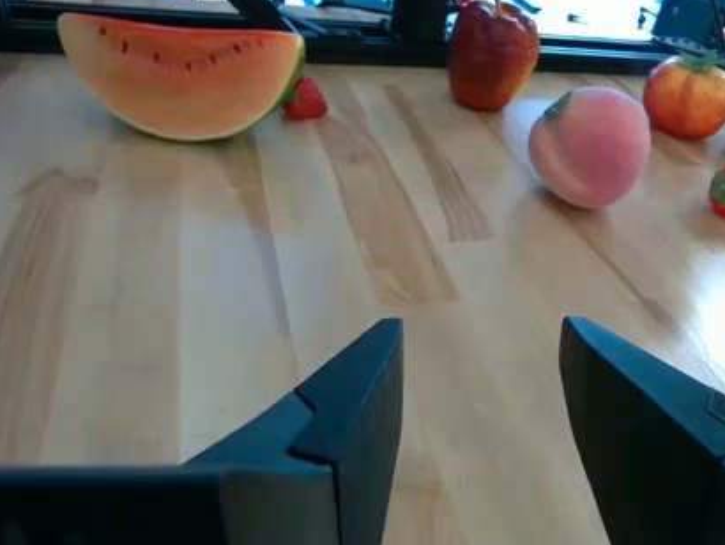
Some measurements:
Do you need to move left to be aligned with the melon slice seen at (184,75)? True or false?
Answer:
true
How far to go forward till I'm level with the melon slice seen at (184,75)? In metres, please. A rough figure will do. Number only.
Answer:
0.27
